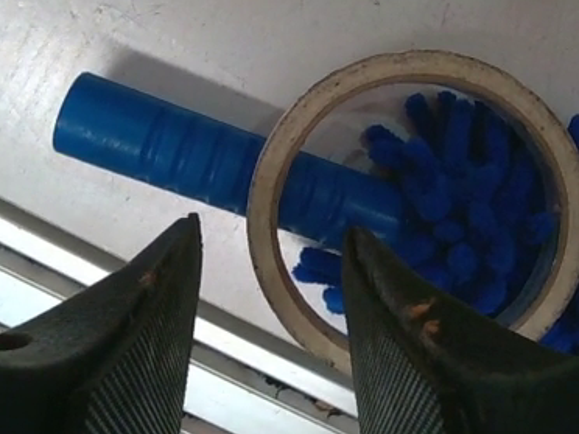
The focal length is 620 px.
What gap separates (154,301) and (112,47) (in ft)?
0.380

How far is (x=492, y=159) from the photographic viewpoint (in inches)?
6.78

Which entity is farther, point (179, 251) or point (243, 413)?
point (243, 413)

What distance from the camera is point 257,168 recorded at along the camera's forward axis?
16.2 centimetres

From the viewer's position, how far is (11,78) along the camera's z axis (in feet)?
0.622

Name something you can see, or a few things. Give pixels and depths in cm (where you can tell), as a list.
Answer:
- beige tape ring (545, 142)
- handle (173, 150): 16.9 cm

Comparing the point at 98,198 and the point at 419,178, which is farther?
the point at 98,198

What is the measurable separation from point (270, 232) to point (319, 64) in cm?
5.7

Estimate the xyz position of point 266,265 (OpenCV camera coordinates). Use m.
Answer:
(-0.006, 0.013, 0.165)

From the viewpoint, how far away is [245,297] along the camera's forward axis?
0.714ft

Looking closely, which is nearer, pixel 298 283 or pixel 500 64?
pixel 500 64

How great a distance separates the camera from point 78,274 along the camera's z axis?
215mm

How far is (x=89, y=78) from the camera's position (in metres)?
0.168

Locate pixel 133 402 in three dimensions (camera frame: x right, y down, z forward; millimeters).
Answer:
(-20, 24, 81)

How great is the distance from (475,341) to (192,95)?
13.5 centimetres

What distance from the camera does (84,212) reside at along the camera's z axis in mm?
207

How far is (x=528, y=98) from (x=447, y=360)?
113 mm

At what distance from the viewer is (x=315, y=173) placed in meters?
0.174
